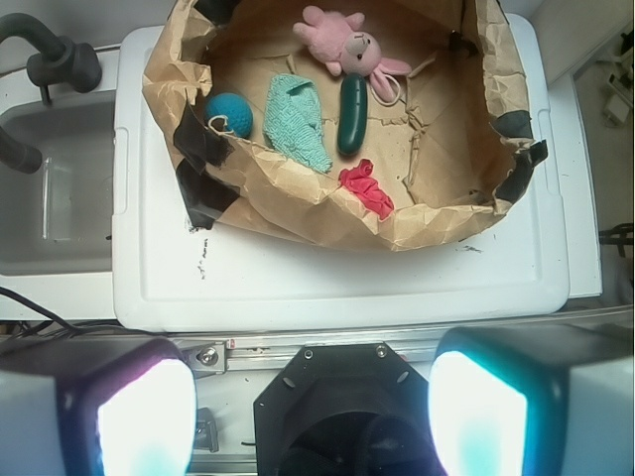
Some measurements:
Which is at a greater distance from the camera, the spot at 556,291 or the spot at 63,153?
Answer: The spot at 63,153
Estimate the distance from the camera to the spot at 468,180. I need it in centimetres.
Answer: 28.3 centimeters
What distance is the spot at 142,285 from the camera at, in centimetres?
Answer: 29.5 centimeters
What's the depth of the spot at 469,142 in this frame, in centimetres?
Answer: 28.5 centimeters
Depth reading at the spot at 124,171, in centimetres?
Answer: 30.5 centimeters
